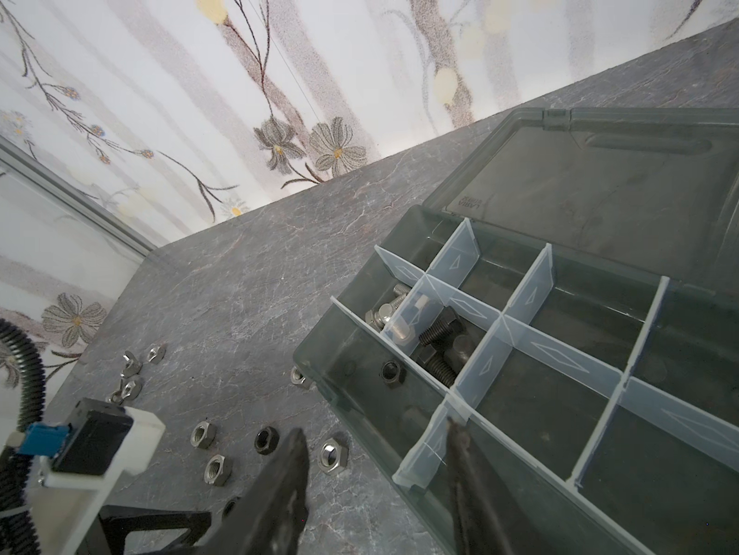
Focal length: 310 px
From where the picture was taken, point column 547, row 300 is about 10 inches away.
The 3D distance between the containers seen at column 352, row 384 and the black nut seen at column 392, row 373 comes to 2 inches.
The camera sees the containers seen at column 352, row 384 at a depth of 12 inches.
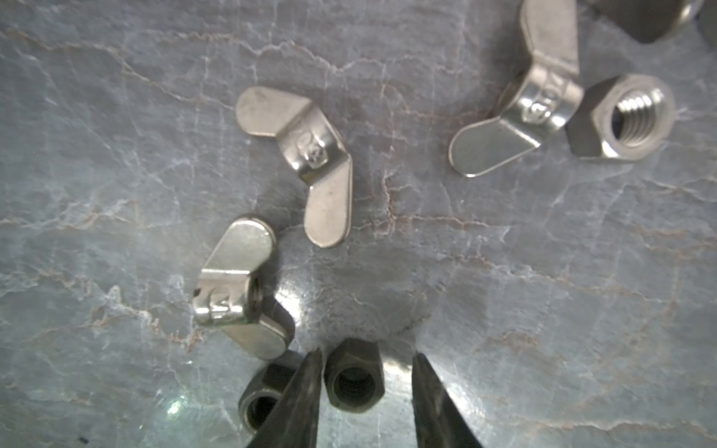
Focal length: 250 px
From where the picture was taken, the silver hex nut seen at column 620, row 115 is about 3 inches away.
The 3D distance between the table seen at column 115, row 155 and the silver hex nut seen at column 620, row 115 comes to 7 inches.
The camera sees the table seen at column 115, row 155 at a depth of 3 inches.
